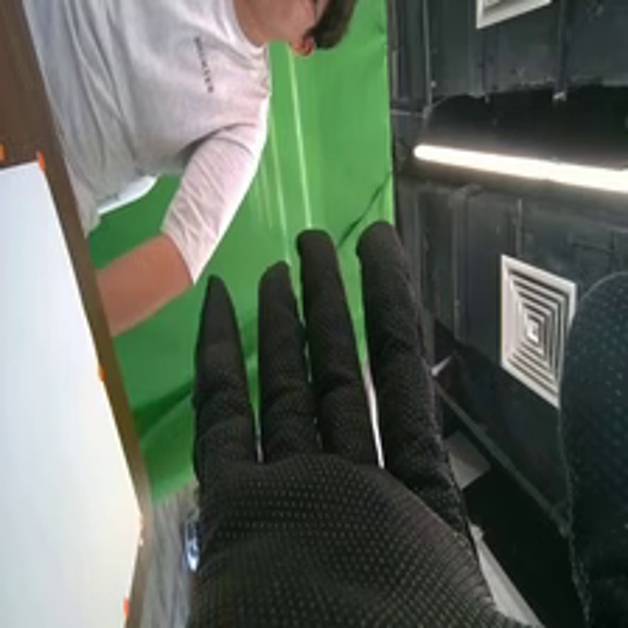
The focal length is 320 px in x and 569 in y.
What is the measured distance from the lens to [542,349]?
163.3cm

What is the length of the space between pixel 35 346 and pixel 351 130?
115.0 centimetres

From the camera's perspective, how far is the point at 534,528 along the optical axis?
221.5cm

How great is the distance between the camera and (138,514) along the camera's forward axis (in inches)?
16.98

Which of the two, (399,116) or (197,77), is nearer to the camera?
(197,77)

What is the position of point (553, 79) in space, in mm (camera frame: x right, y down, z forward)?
(1065, -586, 1412)

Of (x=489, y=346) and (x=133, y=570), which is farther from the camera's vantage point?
(x=489, y=346)

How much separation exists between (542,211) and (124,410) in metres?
1.77

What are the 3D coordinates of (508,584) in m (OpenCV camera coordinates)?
(1.291, 1.035, 2.113)

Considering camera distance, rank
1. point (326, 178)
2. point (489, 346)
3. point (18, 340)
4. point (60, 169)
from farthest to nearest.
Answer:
point (489, 346) > point (326, 178) > point (60, 169) > point (18, 340)

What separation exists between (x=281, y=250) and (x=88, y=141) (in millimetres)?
732

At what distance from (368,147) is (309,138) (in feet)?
0.81

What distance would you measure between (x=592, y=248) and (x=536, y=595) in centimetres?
135.4

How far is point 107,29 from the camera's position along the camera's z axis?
591 millimetres

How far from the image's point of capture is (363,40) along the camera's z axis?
123.6cm

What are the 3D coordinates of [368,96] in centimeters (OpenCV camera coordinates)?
(20.7, -48.5, 126.9)

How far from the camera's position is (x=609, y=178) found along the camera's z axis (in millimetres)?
1222

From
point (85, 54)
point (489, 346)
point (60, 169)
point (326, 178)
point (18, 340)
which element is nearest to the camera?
point (18, 340)

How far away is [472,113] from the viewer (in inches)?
76.45

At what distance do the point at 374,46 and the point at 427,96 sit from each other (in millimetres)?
1003

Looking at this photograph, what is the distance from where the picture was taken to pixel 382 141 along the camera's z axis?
4.285 feet

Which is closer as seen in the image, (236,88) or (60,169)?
(60,169)

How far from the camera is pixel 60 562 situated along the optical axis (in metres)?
0.27
